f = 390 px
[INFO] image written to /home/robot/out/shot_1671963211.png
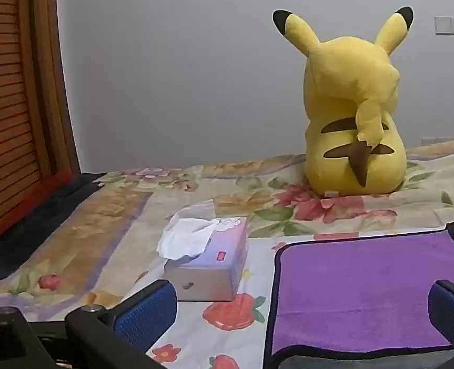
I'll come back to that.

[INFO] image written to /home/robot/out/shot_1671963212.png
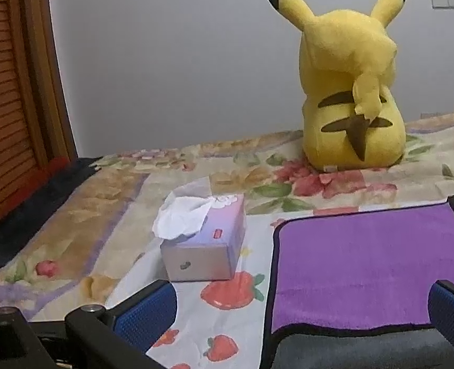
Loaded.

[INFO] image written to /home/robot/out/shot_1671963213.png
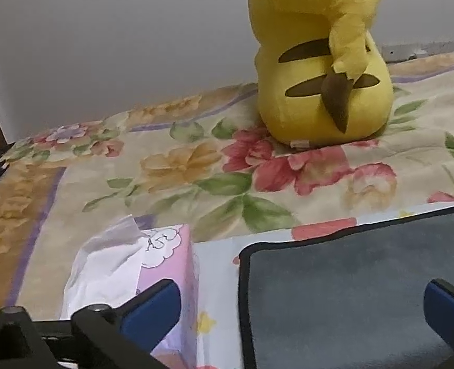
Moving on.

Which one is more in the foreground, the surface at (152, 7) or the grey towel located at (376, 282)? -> grey towel located at (376, 282)
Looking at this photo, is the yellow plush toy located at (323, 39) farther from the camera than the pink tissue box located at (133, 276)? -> yes
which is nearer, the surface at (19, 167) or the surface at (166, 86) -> surface at (19, 167)
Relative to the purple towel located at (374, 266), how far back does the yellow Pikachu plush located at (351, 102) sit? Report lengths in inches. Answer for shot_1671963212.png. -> 12.7
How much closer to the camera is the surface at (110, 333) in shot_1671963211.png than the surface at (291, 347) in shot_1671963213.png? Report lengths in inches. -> 8.1
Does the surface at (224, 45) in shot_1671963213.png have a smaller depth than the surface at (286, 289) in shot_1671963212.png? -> no
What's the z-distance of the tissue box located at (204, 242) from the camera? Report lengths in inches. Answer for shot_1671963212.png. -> 19.1
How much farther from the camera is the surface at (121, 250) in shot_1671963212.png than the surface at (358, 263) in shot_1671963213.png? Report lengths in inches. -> 10.8
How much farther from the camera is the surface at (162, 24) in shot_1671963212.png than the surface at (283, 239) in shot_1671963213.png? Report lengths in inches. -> 51.7
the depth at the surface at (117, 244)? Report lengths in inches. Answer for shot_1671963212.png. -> 25.9
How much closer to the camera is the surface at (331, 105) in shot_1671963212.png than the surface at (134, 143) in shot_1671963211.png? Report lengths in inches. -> 46.1
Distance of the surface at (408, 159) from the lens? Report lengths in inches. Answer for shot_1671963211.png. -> 39.4
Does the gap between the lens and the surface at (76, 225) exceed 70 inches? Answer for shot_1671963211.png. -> no
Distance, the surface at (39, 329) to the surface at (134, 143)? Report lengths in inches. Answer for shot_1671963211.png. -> 76.7
